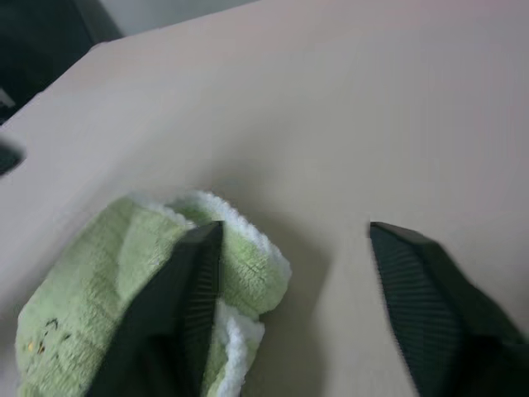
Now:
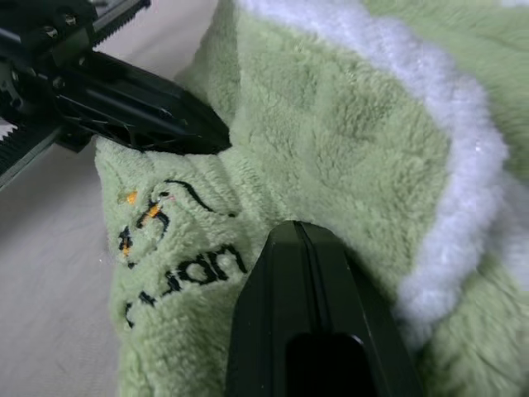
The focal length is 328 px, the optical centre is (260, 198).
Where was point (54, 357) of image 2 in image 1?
out of view
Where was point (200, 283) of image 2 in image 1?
out of view
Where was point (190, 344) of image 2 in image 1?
out of view
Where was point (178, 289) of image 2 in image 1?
out of view
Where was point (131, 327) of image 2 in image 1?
out of view
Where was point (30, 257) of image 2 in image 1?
out of view
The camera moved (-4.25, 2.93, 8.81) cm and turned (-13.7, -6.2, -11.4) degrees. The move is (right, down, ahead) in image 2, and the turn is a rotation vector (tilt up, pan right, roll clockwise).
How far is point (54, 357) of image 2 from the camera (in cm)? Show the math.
Match in image 1: out of view, so can't triangulate
Depth by eye ~ 15.2 cm
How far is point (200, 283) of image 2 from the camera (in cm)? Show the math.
Match in image 1: out of view, so can't triangulate
Depth by eye ~ 7.3 cm
